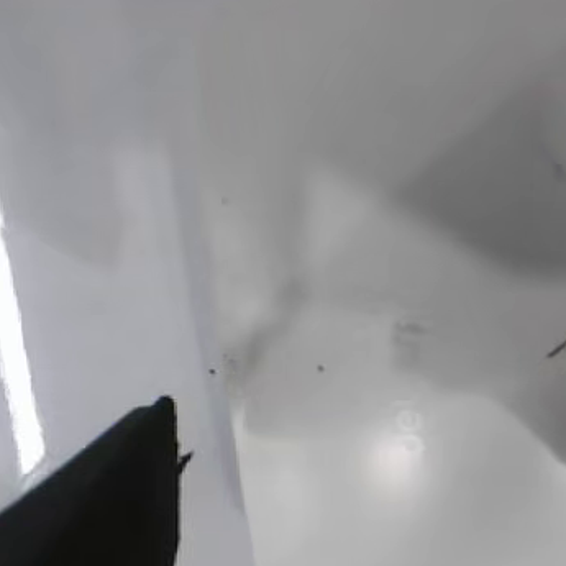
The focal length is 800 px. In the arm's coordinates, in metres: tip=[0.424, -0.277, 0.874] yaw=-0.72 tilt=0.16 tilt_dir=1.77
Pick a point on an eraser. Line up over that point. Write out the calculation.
Eraser: at (410, 333)
Going straight down, the gripper lands at: (408, 395)
Error right in the picture ≈ 0.000 m
Error up in the picture ≈ 0.011 m
Picture right, in the arm's axes = (cos(yaw), sin(yaw)) = (cos(-0.72), sin(-0.72)) = (0.752, -0.659)
Picture up, in the arm's axes = (-sin(yaw), cos(yaw)) = (0.659, 0.752)
Move = error right × picture right + error up × picture up = 0.000 × (0.752, -0.659) + 0.011 × (0.659, 0.752) = (0.007, 0.008) m
New position = tip + move = (0.424, -0.277) + (0.007, 0.008) = (0.431, -0.269) m
Length of the move = √(0.007² + 0.008²) = 0.011 m
Lined up already (within 0.02 m)? 0.011 < 0.02, so yes
